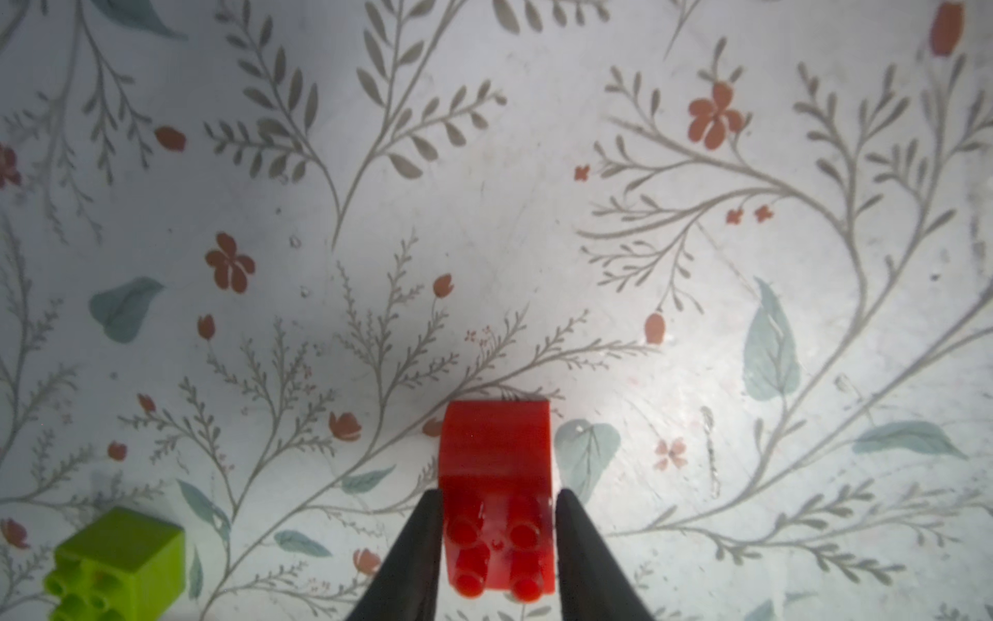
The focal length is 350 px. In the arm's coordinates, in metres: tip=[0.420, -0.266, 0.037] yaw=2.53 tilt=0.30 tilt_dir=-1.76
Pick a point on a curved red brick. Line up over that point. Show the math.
Curved red brick: at (494, 446)
Spot straight below the gripper: (495, 506)
Gap right in the picture ≈ 0.000 m
Gap up in the picture ≈ 0.016 m
Picture right, in the arm's axes = (cos(yaw), sin(yaw)) = (cos(2.53), sin(2.53)) = (-0.819, 0.574)
Picture up, in the arm's axes = (-sin(yaw), cos(yaw)) = (-0.574, -0.819)
Move = gap right * picture right + gap up * picture up = 0.000 * (-0.819, 0.574) + 0.016 * (-0.574, -0.819) = (-0.009, -0.013) m
Goal = tip + move = (0.420, -0.266) + (-0.009, -0.013) = (0.411, -0.279) m
Length of the move = sqrt((-0.009)^2 + (-0.013)^2) = 0.016 m
Lined up already (within 0.02 m)? 0.016 < 0.02, so yes
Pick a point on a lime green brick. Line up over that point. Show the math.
Lime green brick: at (115, 564)
Spot straight below the gripper: (495, 506)
Gap right in the picture ≈ -0.139 m
Gap up in the picture ≈ -0.039 m
Picture right, in the arm's axes = (cos(yaw), sin(yaw)) = (cos(2.53), sin(2.53)) = (-0.819, 0.574)
Picture up, in the arm's axes = (-sin(yaw), cos(yaw)) = (-0.574, -0.819)
Move = gap right * picture right + gap up * picture up = -0.139 * (-0.819, 0.574) + (-0.039) * (-0.574, -0.819) = (0.136, -0.048) m
Goal = tip + move = (0.420, -0.266) + (0.136, -0.048) = (0.556, -0.314) m
Length of the move = sqrt(0.136^2 + (-0.048)^2) = 0.144 m
Lined up already (within 0.02 m)? 0.144 >= 0.02, so no
